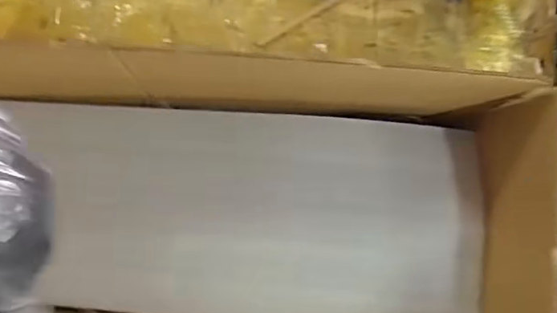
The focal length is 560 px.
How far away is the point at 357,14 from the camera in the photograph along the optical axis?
2.248 feet

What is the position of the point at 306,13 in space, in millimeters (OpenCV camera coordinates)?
(33, -174, 685)

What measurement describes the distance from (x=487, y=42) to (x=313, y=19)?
20.5 cm

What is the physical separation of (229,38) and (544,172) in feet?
1.205

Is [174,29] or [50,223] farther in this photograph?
[174,29]

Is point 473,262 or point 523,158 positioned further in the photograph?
point 473,262

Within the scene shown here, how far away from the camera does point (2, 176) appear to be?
326 millimetres

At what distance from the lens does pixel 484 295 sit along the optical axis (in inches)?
27.05

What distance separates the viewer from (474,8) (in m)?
0.679

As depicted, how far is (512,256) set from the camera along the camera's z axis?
61.9 centimetres

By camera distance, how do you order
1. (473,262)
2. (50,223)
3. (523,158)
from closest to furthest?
(50,223)
(523,158)
(473,262)

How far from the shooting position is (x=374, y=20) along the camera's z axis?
68.4 cm

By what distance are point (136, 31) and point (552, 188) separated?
0.482 meters

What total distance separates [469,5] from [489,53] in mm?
62

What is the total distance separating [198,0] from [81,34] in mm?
147

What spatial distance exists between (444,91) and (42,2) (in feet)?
1.545

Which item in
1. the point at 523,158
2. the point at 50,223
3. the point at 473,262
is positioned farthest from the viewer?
the point at 473,262

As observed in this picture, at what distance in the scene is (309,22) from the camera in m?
0.679

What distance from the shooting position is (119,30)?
66.6 centimetres

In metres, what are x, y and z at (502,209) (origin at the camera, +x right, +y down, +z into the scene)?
(0.247, 0.059, 0.648)

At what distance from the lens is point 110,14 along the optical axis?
2.185 feet

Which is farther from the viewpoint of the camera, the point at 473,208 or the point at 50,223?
the point at 473,208

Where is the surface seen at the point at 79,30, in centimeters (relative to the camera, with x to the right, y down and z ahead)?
(-24.0, -15.2, 66.1)
